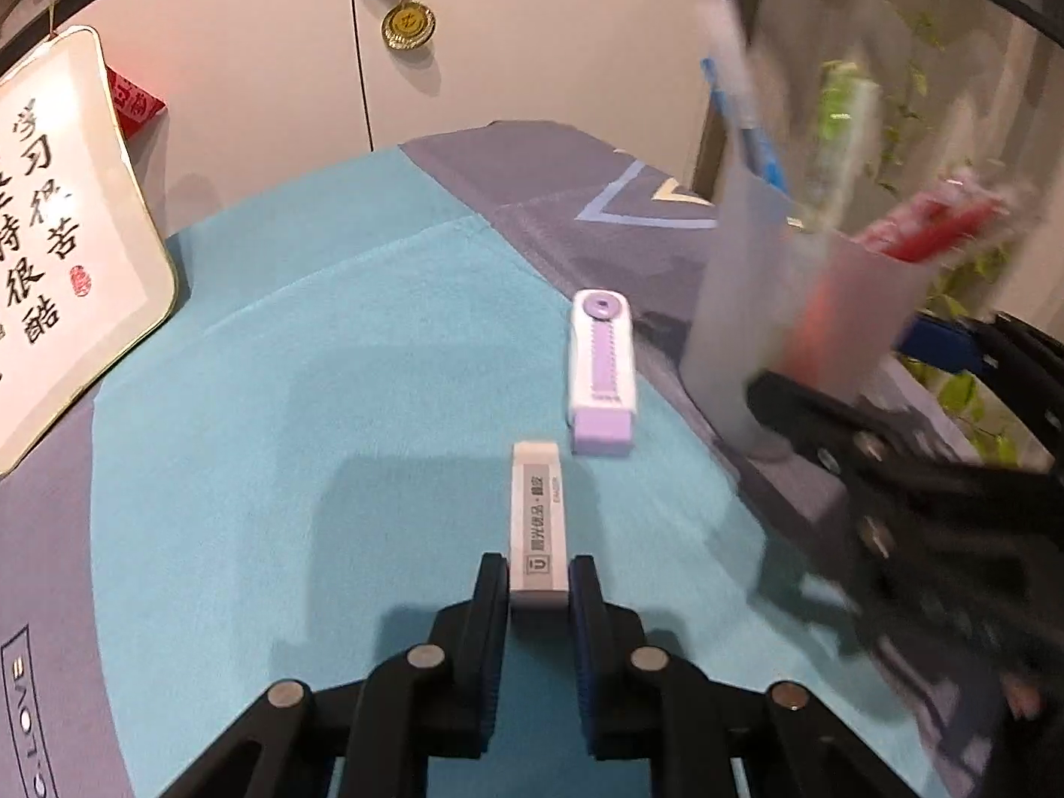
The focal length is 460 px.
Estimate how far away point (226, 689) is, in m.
0.11
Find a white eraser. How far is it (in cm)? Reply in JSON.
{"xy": [538, 522], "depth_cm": 13.0}
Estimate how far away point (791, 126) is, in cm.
8.1
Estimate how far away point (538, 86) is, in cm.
46.4
